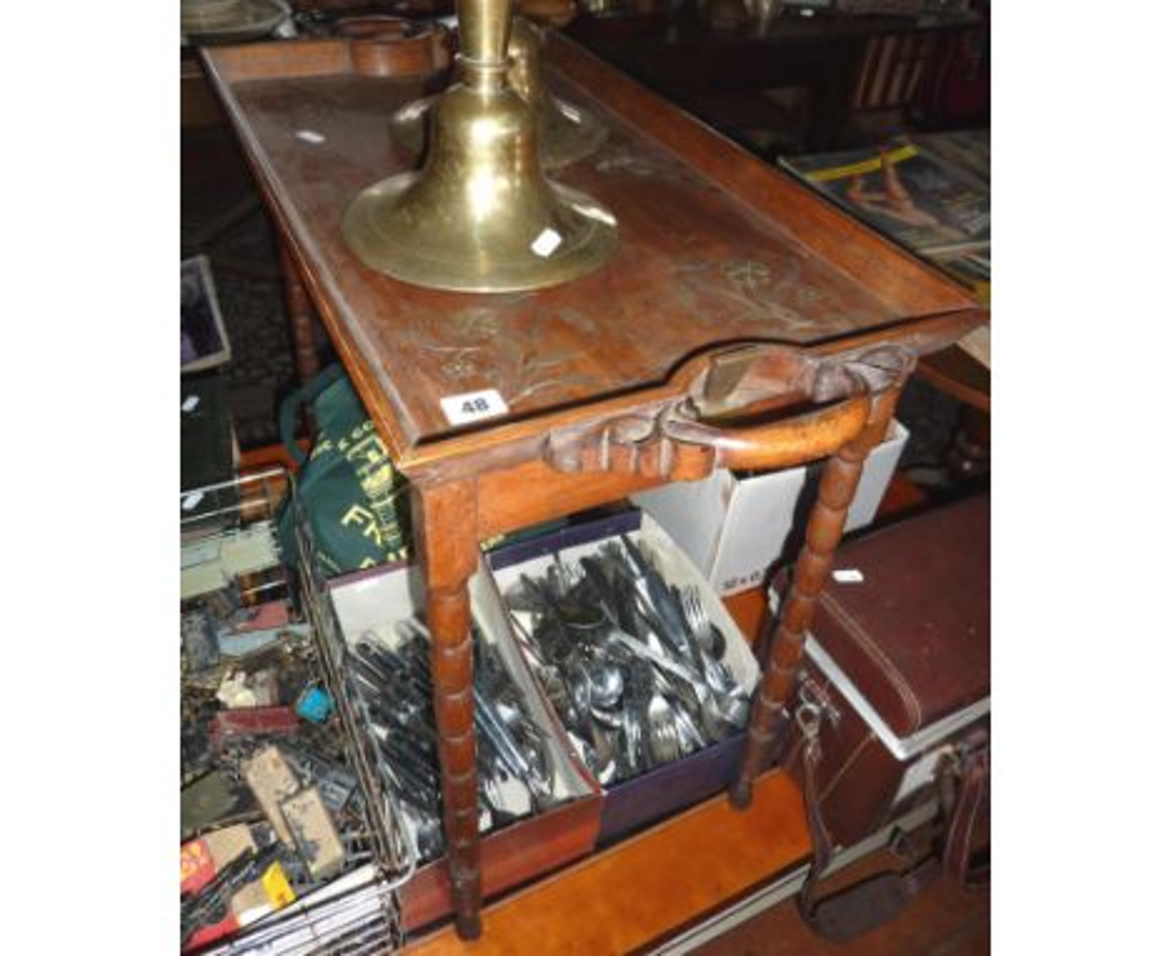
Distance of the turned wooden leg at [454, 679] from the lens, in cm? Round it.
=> Estimated at 109 centimetres.
